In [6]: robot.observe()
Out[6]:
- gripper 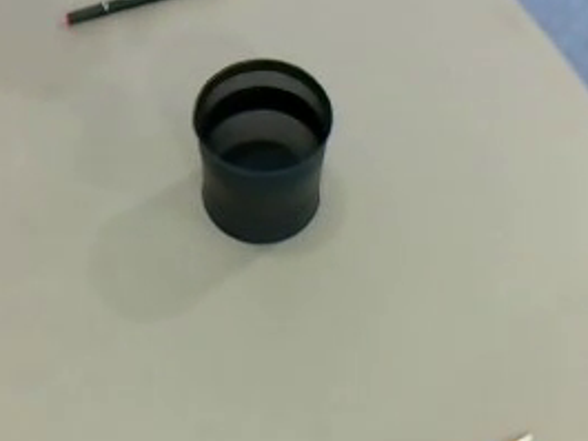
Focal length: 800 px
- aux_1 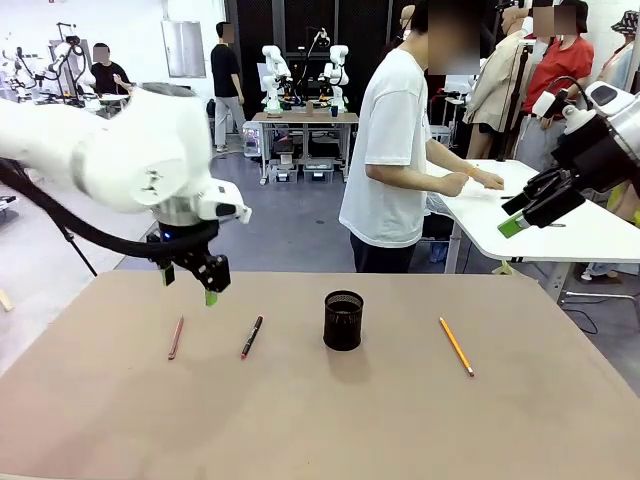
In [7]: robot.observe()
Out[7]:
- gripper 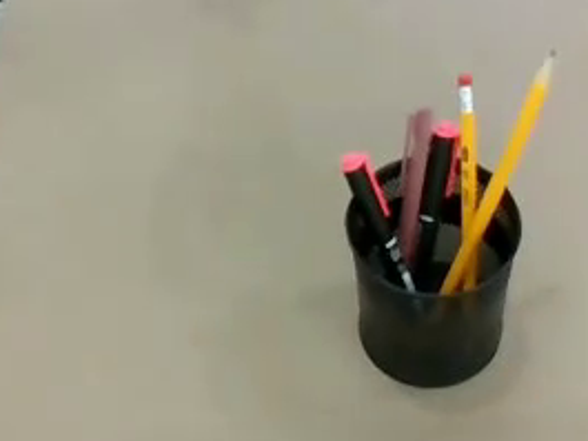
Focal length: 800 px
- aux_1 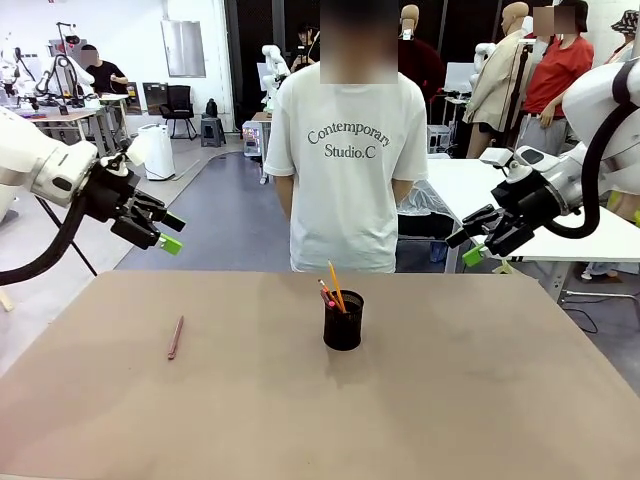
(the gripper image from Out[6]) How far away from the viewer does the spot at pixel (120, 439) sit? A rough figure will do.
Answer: ~48 centimeters
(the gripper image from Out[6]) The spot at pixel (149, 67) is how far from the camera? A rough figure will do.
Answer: ~61 centimeters
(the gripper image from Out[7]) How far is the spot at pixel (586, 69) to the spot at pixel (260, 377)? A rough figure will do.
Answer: ~33 centimeters
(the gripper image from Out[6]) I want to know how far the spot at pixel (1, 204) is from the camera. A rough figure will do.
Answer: ~55 centimeters
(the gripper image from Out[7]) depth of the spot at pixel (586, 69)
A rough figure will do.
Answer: ~56 centimeters
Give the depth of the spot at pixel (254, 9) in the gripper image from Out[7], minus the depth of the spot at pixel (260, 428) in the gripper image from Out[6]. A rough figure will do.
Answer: 16 centimeters
